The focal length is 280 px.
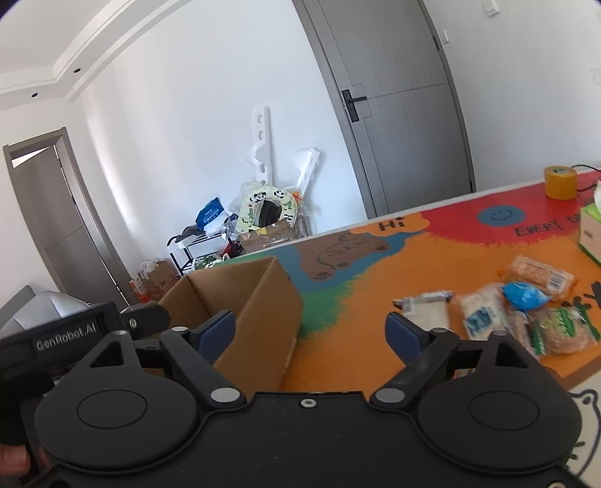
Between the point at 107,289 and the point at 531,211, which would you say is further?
the point at 107,289

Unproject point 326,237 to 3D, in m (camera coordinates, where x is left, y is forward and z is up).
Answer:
(-0.037, 0.591, 0.024)

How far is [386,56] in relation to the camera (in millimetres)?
1480

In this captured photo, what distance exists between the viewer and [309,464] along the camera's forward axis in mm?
38

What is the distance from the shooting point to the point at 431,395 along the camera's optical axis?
5.4 centimetres

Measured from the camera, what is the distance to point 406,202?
1916 mm

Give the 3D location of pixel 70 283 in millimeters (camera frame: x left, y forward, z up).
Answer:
(2248, 1923, -327)

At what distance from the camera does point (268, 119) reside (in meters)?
1.768

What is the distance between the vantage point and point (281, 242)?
1823 mm

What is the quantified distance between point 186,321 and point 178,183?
6.706 feet

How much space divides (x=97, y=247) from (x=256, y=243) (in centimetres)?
179.3

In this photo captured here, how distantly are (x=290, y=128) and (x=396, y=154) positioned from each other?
74.3 cm

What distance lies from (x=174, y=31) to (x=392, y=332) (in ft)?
7.958

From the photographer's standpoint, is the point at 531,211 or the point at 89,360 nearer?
the point at 89,360

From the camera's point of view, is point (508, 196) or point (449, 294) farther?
point (508, 196)

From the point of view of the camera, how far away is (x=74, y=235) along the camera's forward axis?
6.633 ft

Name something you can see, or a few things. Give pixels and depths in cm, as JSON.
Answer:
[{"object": "table", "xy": [375, 300], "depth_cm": 35.4}, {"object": "snack packets", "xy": [499, 311], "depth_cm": 21.5}]

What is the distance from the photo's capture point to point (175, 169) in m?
2.021
